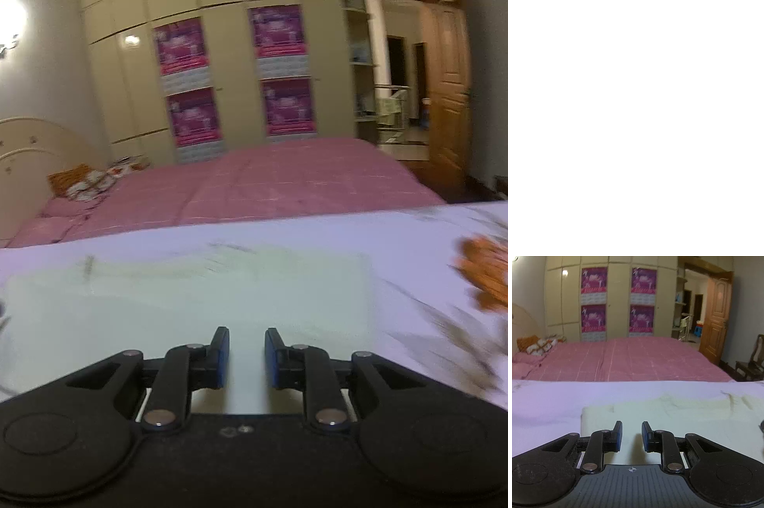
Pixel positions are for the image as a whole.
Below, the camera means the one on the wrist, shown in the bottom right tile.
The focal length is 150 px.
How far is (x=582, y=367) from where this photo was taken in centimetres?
106.0

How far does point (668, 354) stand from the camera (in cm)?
130.8

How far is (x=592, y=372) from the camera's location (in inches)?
39.07

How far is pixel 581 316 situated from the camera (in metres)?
1.953

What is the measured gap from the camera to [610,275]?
172.1 centimetres

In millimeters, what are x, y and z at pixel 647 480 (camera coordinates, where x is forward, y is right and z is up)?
(53, 4, -42)

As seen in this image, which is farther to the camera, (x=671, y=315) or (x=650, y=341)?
(x=671, y=315)

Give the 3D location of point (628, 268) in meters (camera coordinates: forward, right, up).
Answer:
(1.708, -0.111, 1.706)

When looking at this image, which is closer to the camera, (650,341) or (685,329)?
(650,341)

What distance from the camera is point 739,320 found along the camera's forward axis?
214.8 cm

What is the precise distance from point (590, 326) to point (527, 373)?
1.393 metres

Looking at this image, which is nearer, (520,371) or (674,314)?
(520,371)

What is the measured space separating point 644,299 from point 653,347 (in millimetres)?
1108

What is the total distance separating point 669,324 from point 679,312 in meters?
0.508

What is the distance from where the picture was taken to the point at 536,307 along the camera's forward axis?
1.444 meters

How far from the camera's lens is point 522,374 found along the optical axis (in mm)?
869

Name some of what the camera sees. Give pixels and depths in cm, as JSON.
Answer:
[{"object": "floral bedspread", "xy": [526, 411], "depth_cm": 20.8}]

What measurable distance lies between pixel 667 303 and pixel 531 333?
2.053 metres
